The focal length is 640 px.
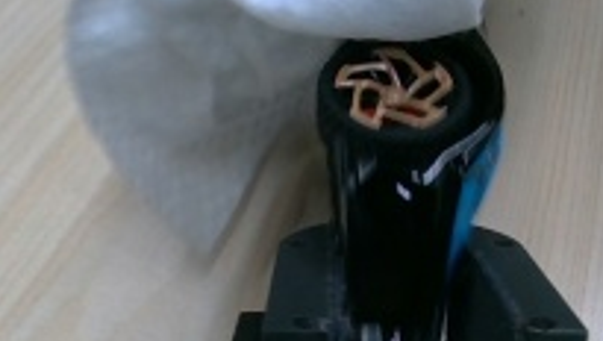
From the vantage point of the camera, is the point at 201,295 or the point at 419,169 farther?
the point at 201,295

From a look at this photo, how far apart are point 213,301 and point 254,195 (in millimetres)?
31

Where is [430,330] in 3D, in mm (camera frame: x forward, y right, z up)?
(93, 20, -24)

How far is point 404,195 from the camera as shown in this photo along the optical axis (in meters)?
0.084

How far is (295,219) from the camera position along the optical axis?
159mm

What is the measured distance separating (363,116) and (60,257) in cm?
10.3

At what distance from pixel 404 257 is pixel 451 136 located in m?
0.018

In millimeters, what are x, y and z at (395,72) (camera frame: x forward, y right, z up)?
(87, 13, 13)

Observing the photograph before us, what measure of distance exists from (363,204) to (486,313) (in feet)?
0.071

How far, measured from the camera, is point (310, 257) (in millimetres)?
91

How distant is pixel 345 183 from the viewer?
85 mm

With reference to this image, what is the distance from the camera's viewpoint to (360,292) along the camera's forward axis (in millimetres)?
91

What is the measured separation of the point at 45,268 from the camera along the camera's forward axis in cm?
15.6

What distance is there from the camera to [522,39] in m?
0.195

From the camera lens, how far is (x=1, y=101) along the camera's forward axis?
195mm

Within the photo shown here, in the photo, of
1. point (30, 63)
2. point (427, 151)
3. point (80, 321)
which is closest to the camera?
point (427, 151)

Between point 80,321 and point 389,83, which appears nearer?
point 389,83

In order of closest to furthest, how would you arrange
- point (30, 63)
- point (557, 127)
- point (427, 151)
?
point (427, 151) < point (557, 127) < point (30, 63)

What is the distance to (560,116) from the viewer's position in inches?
6.85

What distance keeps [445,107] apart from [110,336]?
0.314ft

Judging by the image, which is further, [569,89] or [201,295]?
[569,89]

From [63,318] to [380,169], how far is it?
97 mm

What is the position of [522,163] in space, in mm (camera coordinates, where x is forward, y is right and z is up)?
(165, 58, 2)
